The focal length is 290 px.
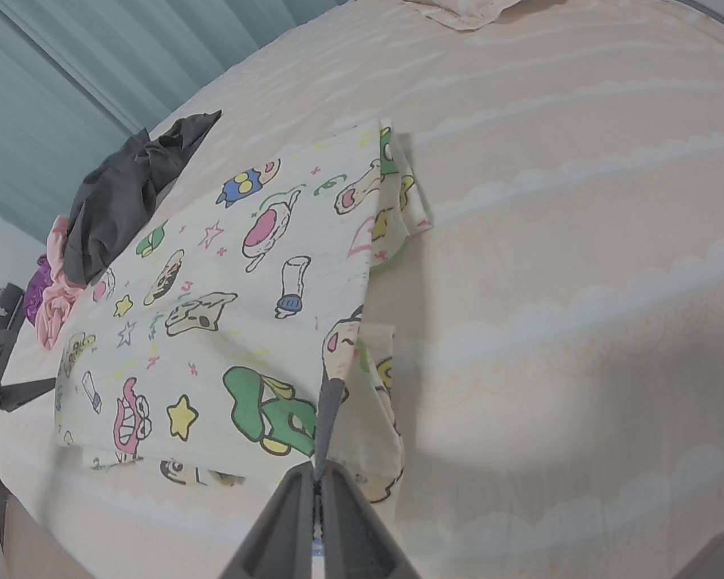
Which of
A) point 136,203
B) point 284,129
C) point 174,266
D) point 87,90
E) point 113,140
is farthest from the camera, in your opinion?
point 113,140

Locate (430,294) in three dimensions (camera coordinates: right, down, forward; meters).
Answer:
(0.032, 0.002, 0.139)

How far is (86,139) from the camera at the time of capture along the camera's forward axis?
1153mm

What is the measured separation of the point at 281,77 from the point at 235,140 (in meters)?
0.204

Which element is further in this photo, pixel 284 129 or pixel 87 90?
pixel 87 90

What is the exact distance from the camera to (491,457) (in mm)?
95

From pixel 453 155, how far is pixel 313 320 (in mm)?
141

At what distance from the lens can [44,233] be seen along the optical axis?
4.811 feet

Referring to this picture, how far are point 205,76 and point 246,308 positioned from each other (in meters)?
1.628

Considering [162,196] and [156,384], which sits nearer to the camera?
[156,384]

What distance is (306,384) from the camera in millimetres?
107

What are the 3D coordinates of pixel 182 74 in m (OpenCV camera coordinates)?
(-0.833, -1.101, 1.102)

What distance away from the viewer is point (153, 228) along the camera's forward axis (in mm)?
335

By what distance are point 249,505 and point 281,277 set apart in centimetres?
11.6

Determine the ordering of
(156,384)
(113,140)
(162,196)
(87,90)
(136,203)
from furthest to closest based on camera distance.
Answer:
(113,140) > (87,90) > (162,196) > (136,203) > (156,384)

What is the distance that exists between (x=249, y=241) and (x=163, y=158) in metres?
0.388

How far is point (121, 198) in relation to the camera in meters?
0.339

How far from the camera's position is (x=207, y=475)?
115 millimetres

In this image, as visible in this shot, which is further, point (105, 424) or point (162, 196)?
point (162, 196)

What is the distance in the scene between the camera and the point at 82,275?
33.0 cm

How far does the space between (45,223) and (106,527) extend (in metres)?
2.638

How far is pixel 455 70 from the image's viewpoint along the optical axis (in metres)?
0.241

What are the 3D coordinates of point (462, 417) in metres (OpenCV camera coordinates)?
(0.040, 0.048, 0.106)
